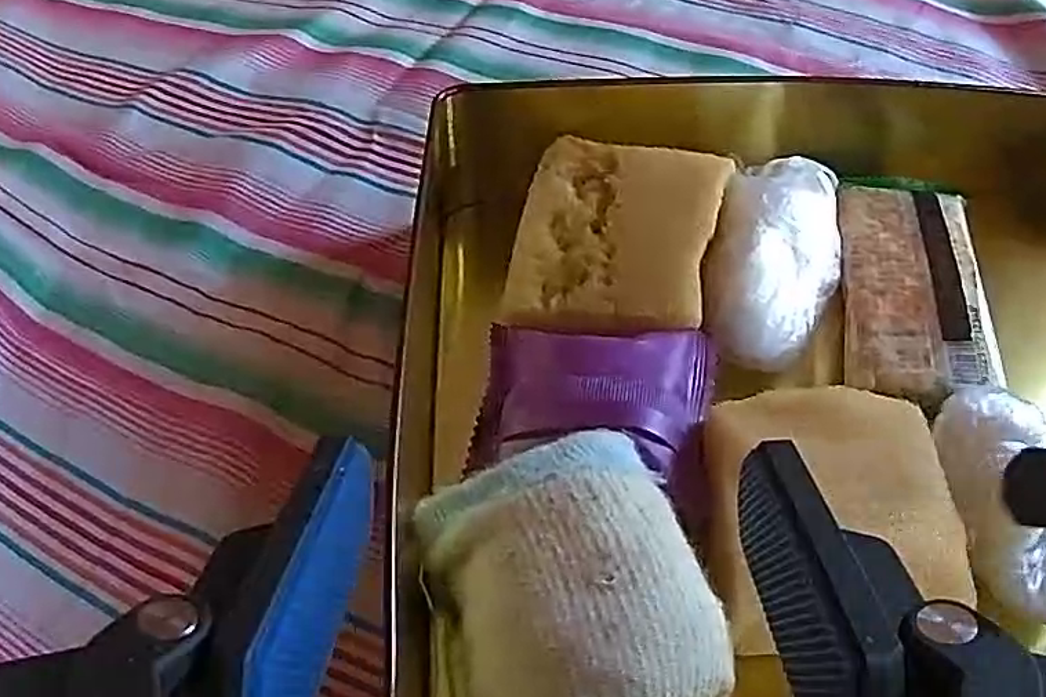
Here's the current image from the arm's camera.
**Is the measured width of the yellow sponge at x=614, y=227 above 3 cm?
a: Yes
b: No**
a

**Which is it in the photo: is the striped cloth at x=24, y=257 to the left or to the right of the yellow sponge?
a: right
b: left**
b

**In the wrist camera image, does the striped cloth at x=24, y=257 need to be moved right or left to be at the purple pouch?
a: left
b: right**
b

**To get the yellow sponge to the purple pouch, which way does it have to go in the frame: down or up?
a: down
b: up**
a

**Compared with the striped cloth at x=24, y=257, is the purple pouch down or up in the picture?
a: down
b: up**
a

